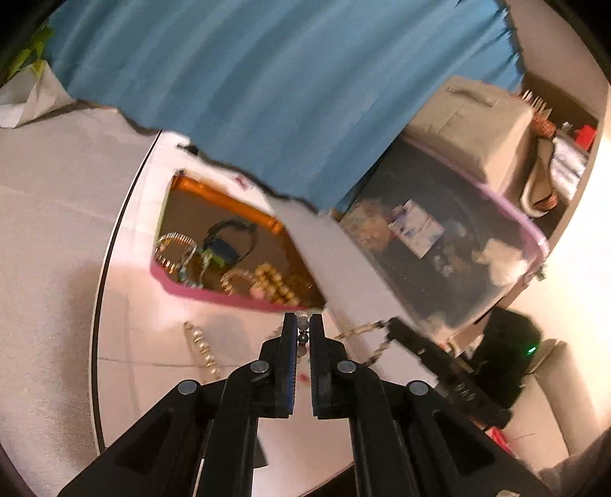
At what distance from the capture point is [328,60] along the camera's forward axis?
0.43 meters

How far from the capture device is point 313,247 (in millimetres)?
554

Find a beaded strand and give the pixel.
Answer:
[303,338]

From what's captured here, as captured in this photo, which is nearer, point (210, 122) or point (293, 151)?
point (210, 122)

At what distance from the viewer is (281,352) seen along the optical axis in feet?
0.30

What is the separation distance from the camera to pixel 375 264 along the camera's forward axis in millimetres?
738

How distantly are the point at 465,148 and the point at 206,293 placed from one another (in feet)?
2.22

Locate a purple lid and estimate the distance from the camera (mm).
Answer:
(458, 249), 538 mm

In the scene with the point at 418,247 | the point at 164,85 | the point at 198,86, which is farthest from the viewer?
the point at 418,247

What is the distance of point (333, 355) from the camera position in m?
0.09

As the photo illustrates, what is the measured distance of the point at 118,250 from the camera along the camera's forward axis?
0.19 metres

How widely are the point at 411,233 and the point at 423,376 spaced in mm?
413

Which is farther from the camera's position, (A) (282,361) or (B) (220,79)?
(B) (220,79)

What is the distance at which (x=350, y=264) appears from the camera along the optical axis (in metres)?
0.62

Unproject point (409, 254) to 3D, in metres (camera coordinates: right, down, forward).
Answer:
(0.314, -0.016, 0.649)

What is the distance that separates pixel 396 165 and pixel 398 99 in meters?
0.24

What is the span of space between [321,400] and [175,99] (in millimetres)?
609

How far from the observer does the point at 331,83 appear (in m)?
0.47

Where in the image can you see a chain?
(360, 330)

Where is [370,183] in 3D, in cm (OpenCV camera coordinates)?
(24.4, -27.8, 80.9)
